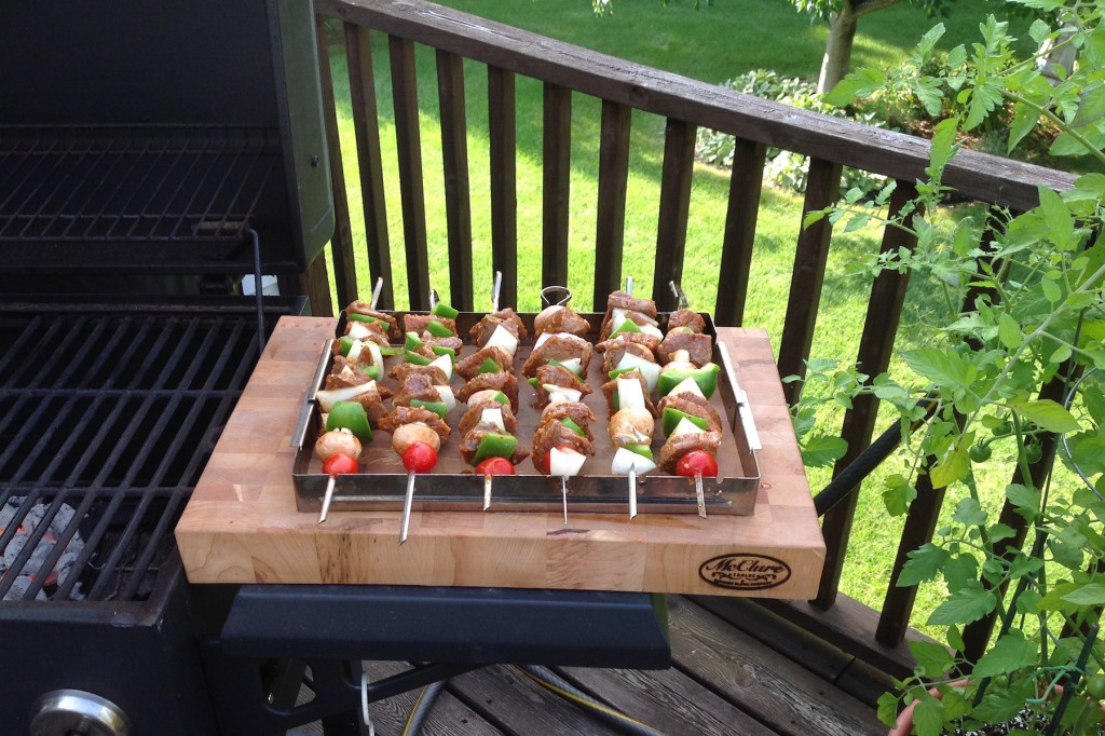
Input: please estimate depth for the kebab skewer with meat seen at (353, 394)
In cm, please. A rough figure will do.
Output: Approximately 121 centimetres.
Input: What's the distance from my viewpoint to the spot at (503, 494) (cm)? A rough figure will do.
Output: Approximately 111 centimetres.
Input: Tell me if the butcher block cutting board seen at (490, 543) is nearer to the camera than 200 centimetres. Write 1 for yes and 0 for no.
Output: 1
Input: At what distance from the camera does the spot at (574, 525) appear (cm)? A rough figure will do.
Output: Approximately 111 centimetres.
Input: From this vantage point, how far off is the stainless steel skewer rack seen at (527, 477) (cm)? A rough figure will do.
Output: Approximately 110 centimetres.
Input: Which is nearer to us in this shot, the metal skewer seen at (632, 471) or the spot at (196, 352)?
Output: The metal skewer seen at (632, 471).
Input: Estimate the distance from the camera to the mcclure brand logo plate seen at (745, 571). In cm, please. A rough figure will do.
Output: Approximately 111 centimetres.
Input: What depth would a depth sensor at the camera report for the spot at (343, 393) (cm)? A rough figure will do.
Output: Approximately 121 centimetres.
